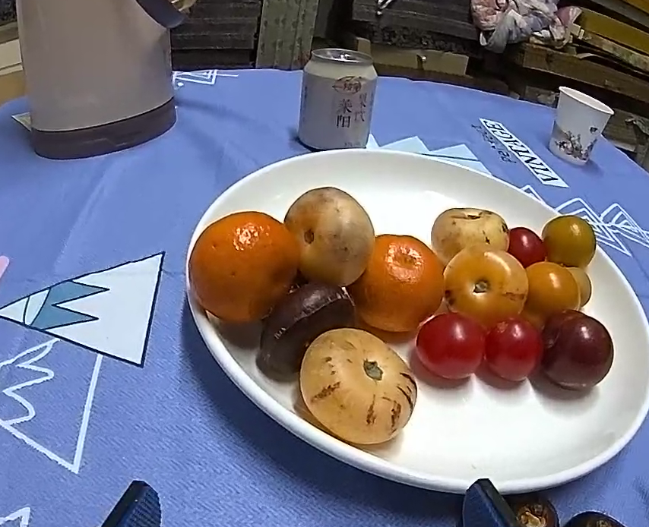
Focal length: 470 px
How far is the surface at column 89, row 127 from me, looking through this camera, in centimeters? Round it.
It's 39 cm away.
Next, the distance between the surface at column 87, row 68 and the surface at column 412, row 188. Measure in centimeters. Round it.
Roughly 30 cm.
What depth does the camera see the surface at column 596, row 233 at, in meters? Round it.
Roughly 0.38 m.
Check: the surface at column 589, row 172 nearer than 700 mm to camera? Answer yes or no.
Yes.
